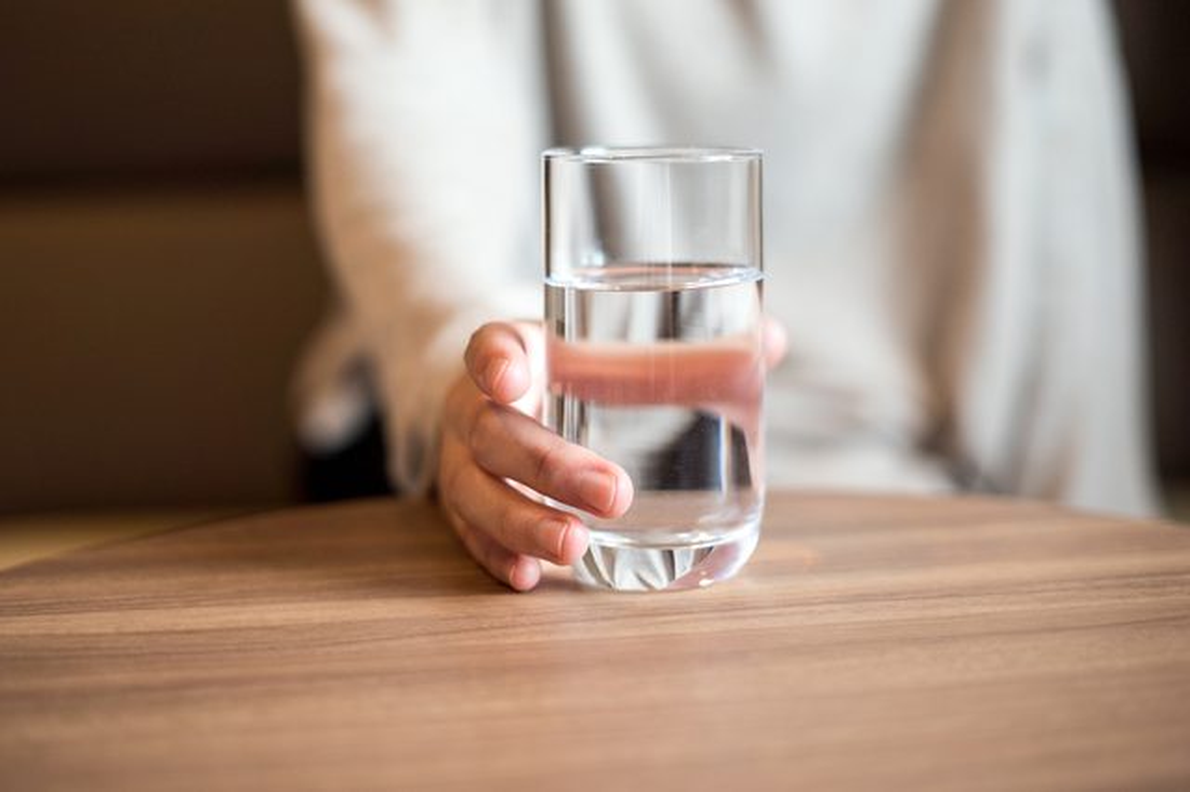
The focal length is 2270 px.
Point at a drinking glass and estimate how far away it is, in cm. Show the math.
Pixel: (659, 352)
Endpoints: (640, 147), (681, 586)
Size in the image = sqrt((681 - 640)**2 + (586 - 147)**2) = 441 px
Real size ~ 13.0 cm
Distance from the camera = focal length * real size / size in the image = 2270 * 13.0 / 441 = 66.9 cm
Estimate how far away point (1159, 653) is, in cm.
61.6
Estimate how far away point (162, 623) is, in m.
0.654
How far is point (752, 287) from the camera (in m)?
0.676
